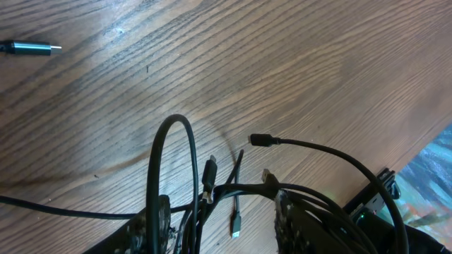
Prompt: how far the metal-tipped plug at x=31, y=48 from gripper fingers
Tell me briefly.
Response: About 0.184 meters.

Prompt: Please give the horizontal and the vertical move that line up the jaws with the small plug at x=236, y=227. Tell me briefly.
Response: The move is 0.016 meters right and 0.211 meters down.

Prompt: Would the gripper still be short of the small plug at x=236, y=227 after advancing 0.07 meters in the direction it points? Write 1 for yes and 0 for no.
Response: 1

